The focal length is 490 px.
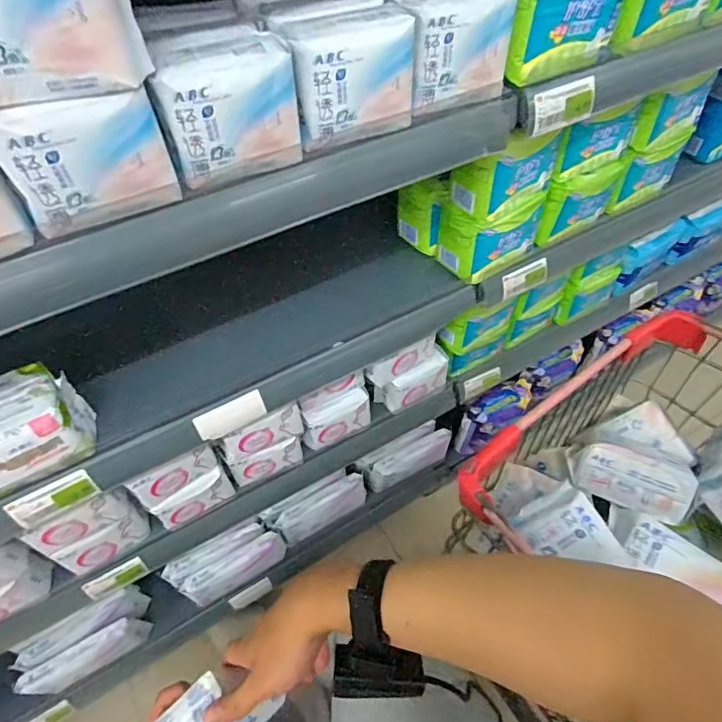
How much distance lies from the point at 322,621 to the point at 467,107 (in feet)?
1.514

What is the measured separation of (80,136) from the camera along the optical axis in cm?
31.1

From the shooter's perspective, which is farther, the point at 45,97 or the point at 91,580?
the point at 91,580

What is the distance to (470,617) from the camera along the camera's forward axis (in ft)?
1.062

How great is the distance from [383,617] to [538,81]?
1.627 feet

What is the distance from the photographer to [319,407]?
729mm

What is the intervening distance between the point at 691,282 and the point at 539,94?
2.890 feet

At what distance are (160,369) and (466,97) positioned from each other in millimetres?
459

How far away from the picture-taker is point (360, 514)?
978 mm

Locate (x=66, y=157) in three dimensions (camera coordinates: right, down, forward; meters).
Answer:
(-0.190, -0.131, 0.316)

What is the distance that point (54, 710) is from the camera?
0.804 meters

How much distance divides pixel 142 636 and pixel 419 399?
0.632 m

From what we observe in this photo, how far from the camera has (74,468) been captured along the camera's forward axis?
0.517 m

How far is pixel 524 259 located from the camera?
0.693m

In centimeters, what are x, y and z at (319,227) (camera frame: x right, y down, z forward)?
(-5.7, -18.3, 67.4)

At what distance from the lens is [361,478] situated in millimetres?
933

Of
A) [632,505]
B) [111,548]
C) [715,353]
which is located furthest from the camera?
[111,548]

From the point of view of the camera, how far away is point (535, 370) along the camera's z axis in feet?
3.315

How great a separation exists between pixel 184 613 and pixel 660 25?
107.8 cm

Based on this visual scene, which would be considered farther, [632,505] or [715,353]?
[715,353]

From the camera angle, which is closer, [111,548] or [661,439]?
[661,439]

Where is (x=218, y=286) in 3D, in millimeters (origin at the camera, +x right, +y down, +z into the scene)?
(-183, -96, 631)

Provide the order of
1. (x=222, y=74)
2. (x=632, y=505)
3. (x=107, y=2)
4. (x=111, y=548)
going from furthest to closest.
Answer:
(x=111, y=548)
(x=632, y=505)
(x=222, y=74)
(x=107, y=2)
